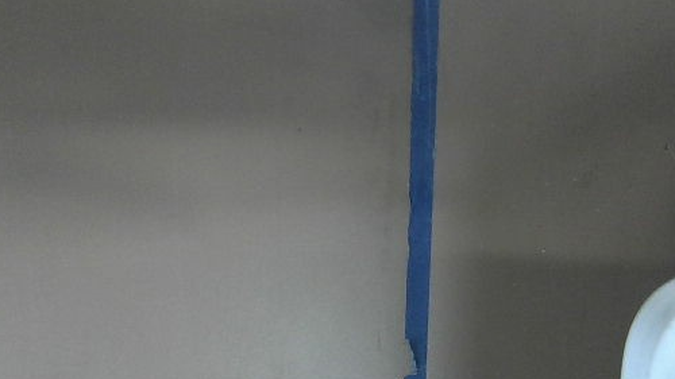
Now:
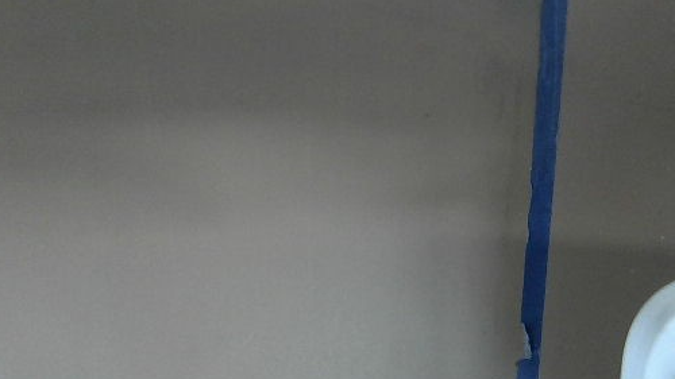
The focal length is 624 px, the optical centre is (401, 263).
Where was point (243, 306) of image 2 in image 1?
[111, 329]
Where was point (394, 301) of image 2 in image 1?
[273, 320]
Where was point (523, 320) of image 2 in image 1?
[407, 336]
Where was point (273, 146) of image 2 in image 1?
[137, 161]
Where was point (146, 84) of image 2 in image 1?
out of view
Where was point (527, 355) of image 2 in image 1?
[412, 371]
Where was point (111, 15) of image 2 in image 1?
out of view
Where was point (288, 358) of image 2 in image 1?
out of view
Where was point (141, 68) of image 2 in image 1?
out of view
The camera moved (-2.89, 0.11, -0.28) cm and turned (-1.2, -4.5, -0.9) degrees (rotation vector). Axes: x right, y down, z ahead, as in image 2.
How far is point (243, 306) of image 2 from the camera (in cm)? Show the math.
In image 1: (111, 329)
Lens distortion: small
With the camera's turn undone = (111, 329) rotated by (1.2, 4.5, 0.9) degrees = (168, 310)
Parallax in x = 168 - 243 = -75 px
Pixels from centre = 168 - 401 = -233 px
Depth = (focal length * move right - pixels from centre * move ahead) / parallax = (624 * (-2.89) - (-233) * (-0.28)) / (-75) = (-1803.36 - 65.24) / (-75) = -1868.6 / (-75) = 24.9 cm
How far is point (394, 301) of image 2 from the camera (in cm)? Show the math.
In image 1: (273, 320)
Lens distortion: small
With the camera's turn undone = (273, 320) rotated by (1.2, 4.5, 0.9) degrees = (323, 305)
Parallax in x = 323 - 394 = -71 px
Pixels from centre = 323 - 401 = -78 px
Depth = (focal length * move right - pixels from centre * move ahead) / parallax = (624 * (-2.89) - (-78) * (-0.28)) / (-71) = (-1803.36 - 21.84) / (-71) = -1825.2 / (-71) = 25.7 cm
